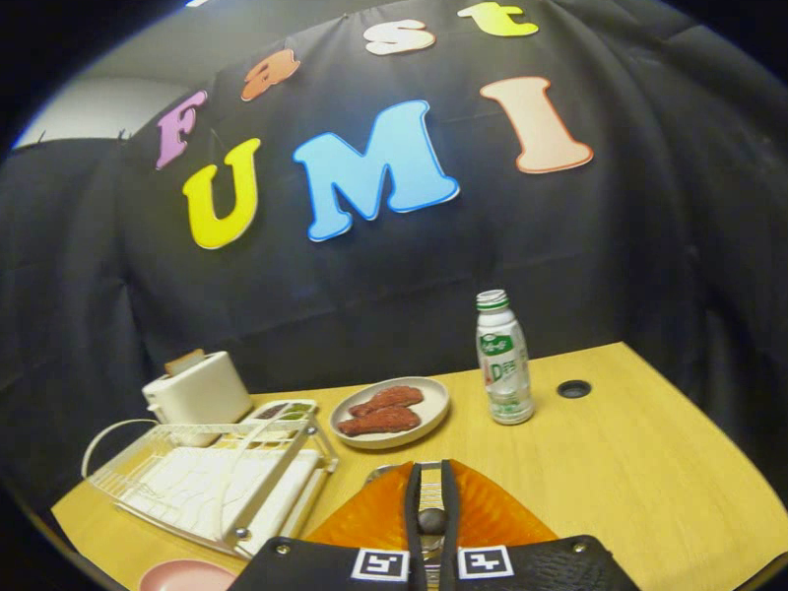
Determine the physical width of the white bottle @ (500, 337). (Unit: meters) 0.058 m
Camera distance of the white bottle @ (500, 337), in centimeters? 36.6 cm
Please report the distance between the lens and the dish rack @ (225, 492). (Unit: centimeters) 32.6 cm
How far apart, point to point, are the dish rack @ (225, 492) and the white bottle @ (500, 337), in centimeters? 44.4 cm
